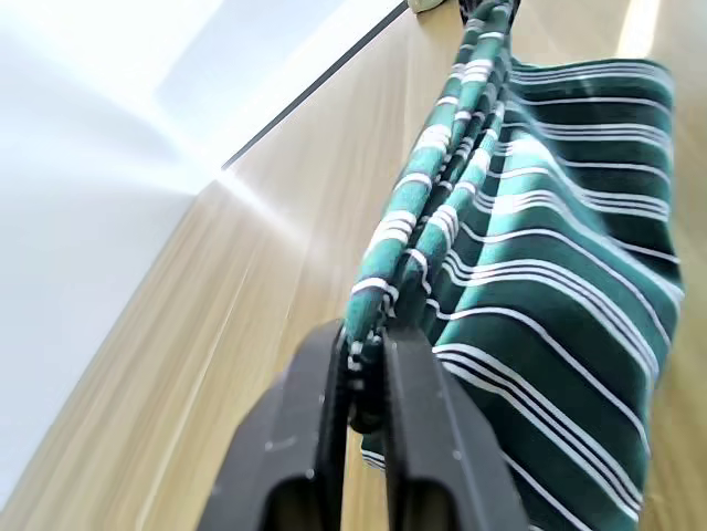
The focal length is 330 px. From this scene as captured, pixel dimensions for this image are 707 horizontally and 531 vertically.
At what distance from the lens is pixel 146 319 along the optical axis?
567 mm

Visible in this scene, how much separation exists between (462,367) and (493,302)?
2.7 cm

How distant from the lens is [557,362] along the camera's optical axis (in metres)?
0.118

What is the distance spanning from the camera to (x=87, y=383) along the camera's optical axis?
576mm

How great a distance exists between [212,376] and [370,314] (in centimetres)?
30.6

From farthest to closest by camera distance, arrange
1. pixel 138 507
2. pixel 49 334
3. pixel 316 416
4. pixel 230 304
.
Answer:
pixel 49 334
pixel 230 304
pixel 138 507
pixel 316 416

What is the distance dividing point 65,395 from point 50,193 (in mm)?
382

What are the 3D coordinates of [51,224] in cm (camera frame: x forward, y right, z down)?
(62.7, -58.0, -12.2)

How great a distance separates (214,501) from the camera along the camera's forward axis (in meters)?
0.049

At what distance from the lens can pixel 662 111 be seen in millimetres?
157

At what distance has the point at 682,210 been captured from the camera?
0.495 ft

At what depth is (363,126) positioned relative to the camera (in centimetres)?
43.6

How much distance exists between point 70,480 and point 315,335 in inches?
20.27

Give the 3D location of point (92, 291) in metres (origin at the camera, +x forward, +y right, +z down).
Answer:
(0.657, -0.524, 0.006)

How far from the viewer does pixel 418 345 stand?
7.7 cm

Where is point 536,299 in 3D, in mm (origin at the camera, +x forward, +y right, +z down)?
(123, 65, 4)

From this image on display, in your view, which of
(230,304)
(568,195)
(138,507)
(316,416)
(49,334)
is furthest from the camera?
(49,334)

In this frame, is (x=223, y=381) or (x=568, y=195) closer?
(x=568, y=195)

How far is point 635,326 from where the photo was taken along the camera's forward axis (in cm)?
12.4

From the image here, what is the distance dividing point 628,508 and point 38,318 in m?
0.806

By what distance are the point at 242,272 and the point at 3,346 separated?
0.455 m

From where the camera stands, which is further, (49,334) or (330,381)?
(49,334)

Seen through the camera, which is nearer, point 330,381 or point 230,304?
point 330,381
